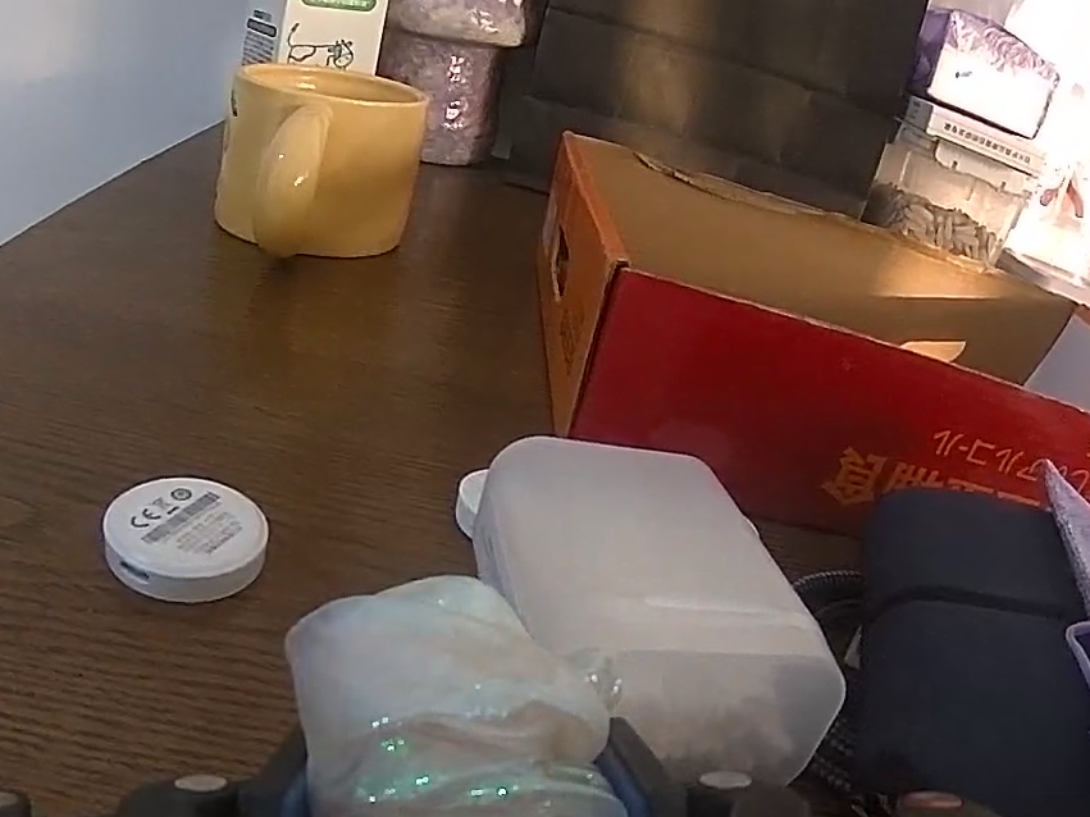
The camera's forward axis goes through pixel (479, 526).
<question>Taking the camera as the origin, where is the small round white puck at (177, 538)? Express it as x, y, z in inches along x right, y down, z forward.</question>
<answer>(-2.7, 0.3, 8.7)</answer>
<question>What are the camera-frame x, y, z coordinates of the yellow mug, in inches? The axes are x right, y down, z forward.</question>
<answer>(-2.4, -5.8, 14.5)</answer>
